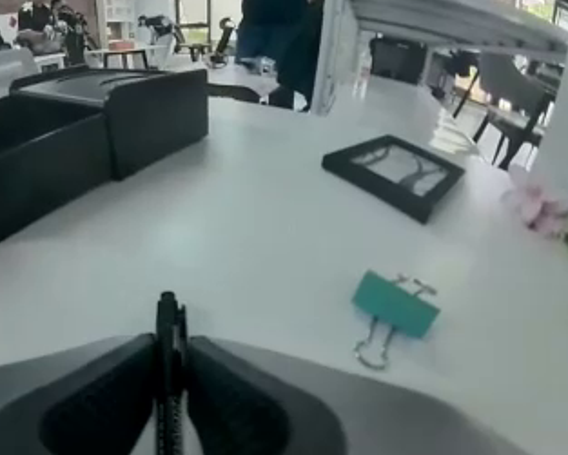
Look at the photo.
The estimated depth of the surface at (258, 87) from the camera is 117.0 centimetres.
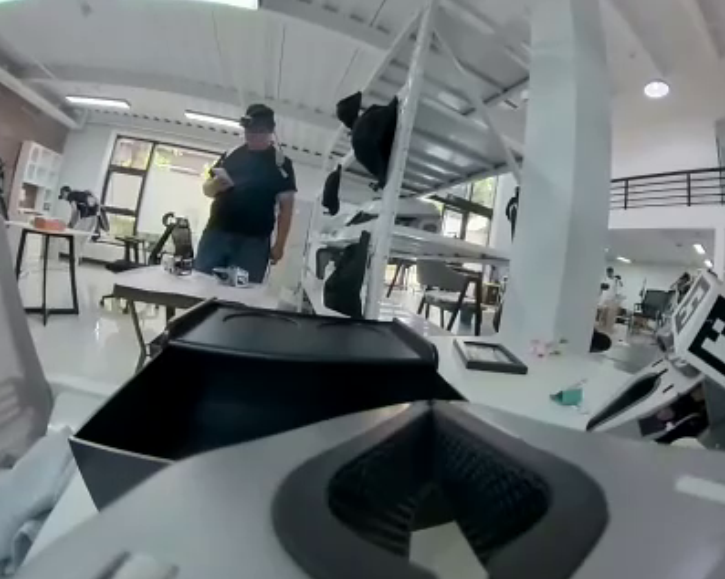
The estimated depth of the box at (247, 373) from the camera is 23.8 centimetres.
